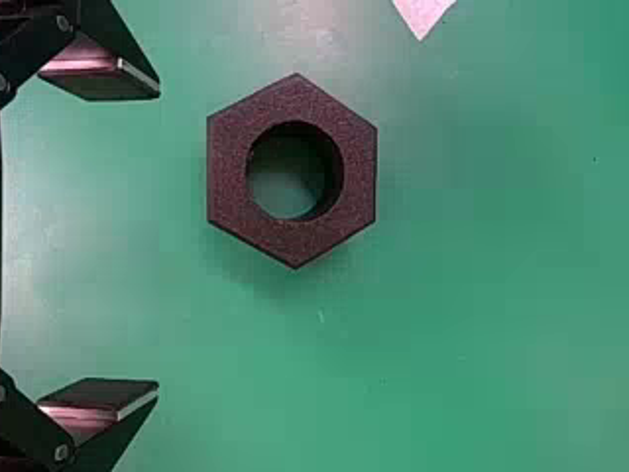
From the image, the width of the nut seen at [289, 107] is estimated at 84 mm.
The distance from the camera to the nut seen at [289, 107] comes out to 211 mm.
